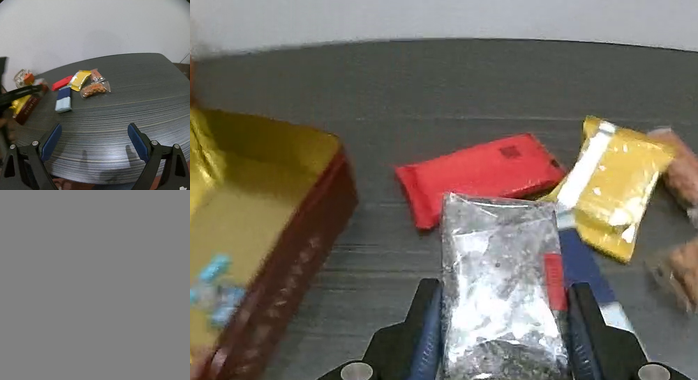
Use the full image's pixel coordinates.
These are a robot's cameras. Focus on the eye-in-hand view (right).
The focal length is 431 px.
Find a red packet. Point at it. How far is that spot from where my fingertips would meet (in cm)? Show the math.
Where the fingertips would meet: at (501, 290), depth ~ 13.1 cm
Red packet: at (474, 176), depth ~ 30.5 cm
Ahead = object depth - fingertip depth = 30.5 - 13.1 = 17.4 cm
Right of the fingertips ~ -2.0 cm
Down from the fingertips ~ -3.6 cm
Total distance = sqrt(ahead**2 + right**2 + down**2) = sqrt(17.4**2 + (-2.0)**2 + (-3.6)**2) = 17.9 cm
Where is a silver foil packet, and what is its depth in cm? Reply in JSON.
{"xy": [502, 301], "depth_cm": 11.8}
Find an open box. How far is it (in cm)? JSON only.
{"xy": [292, 266], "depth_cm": 22.1}
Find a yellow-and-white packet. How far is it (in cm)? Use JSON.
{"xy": [613, 190], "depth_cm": 28.9}
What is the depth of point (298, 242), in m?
0.223
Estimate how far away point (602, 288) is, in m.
0.239
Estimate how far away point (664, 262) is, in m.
0.274
